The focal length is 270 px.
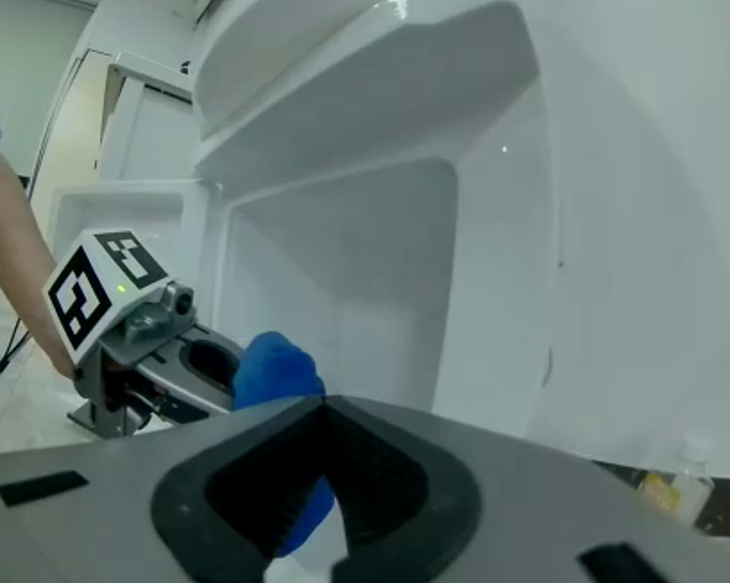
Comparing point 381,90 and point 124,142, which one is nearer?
point 381,90

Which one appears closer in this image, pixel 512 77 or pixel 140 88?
pixel 512 77

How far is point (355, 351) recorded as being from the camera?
0.349m

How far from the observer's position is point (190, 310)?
0.197 metres

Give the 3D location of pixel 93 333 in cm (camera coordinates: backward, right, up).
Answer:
(-11.4, -16.2, -3.0)

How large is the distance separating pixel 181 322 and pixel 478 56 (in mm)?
246

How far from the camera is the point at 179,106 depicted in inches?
21.07

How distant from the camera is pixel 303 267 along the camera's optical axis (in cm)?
32.1

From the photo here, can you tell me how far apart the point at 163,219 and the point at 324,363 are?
285 millimetres

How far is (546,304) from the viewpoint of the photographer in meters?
0.087

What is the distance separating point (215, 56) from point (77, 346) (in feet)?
0.678

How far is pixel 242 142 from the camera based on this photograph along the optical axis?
15.8 centimetres

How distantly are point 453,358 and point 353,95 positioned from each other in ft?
0.395

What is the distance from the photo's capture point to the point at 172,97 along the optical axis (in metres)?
0.512

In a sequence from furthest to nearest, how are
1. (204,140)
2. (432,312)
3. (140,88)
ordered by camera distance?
(140,88) > (432,312) > (204,140)

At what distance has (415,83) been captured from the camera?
9.1 cm

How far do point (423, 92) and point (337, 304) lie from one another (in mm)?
293

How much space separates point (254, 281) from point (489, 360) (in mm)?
247

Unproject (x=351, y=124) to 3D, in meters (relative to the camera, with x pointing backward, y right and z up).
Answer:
(-0.121, -0.004, 0.084)

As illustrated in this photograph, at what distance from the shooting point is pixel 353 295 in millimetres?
350

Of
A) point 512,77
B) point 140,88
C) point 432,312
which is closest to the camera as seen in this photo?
point 512,77

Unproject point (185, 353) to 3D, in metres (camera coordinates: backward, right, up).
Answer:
(-0.170, -0.130, -0.048)

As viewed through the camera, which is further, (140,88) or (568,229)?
(140,88)
